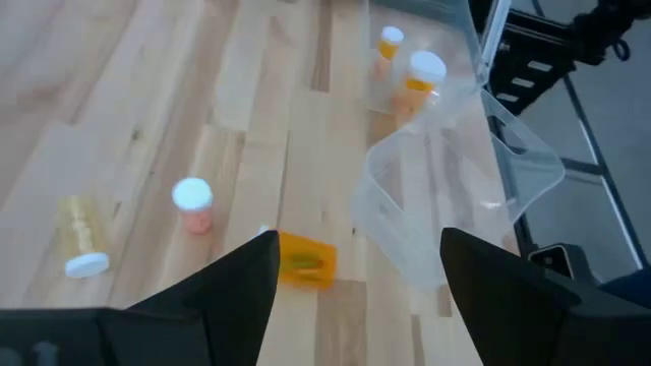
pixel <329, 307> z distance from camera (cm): 29.2
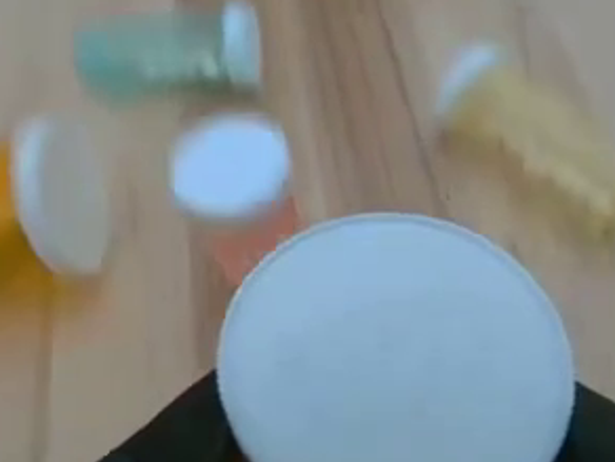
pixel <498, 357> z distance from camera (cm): 8.1
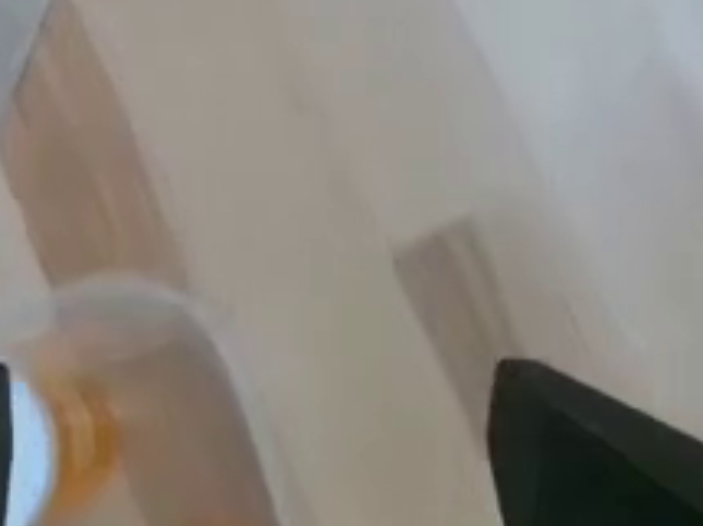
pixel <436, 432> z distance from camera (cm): 28.8
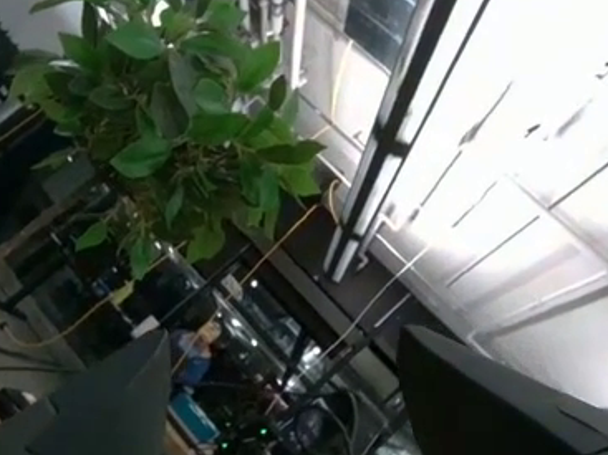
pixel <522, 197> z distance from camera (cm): 351.4
